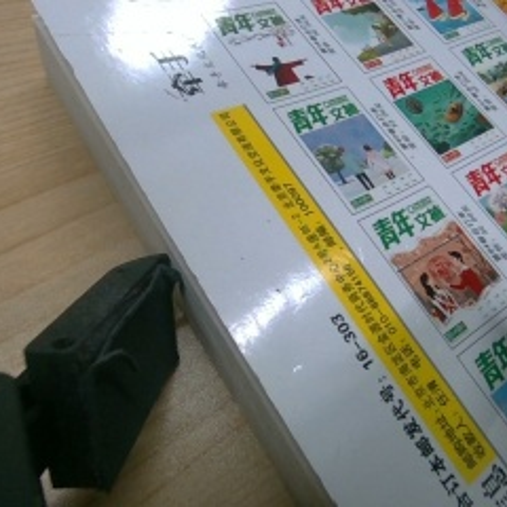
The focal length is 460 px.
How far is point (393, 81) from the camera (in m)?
0.130
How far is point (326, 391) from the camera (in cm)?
8.4
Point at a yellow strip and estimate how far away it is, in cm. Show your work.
Position in the image: (429, 393)
Edge pixels: (224, 110), (482, 471)
Apparent size = √((482 - 224)² + (471 - 110)²) = 444 px
Actual size ≈ 9.4 cm
Depth = focal length × actual size / apparent size = 460 × 9.4 / 444 = 9.7 cm
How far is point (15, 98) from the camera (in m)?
0.124
